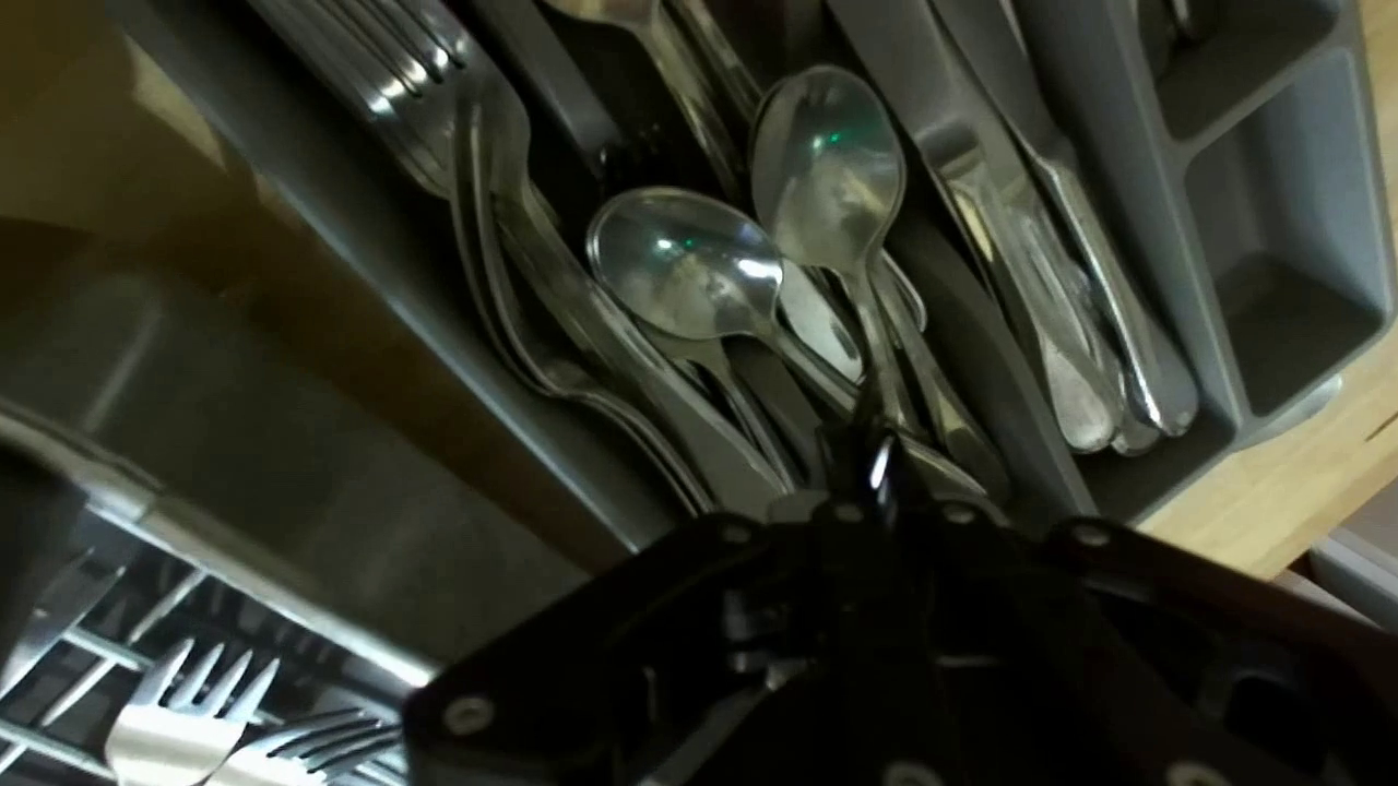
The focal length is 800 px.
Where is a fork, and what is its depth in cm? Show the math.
Pixel: (172, 738)
Endpoints: (138, 687), (235, 744)
Size in pixels = √((235 − 138)² + (744 − 687)²) = 113 px
Actual size ≈ 2.8 cm
Distance from the camera = focal length × actual size / size in pixels = 800 × 2.8 / 113 = 19.8 cm
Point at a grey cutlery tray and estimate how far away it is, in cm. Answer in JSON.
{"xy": [1245, 203], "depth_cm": 29.5}
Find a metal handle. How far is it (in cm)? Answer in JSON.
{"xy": [1162, 391], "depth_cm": 27.2}
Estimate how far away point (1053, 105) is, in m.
0.238
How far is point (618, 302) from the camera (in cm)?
21.6
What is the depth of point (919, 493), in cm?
13.7
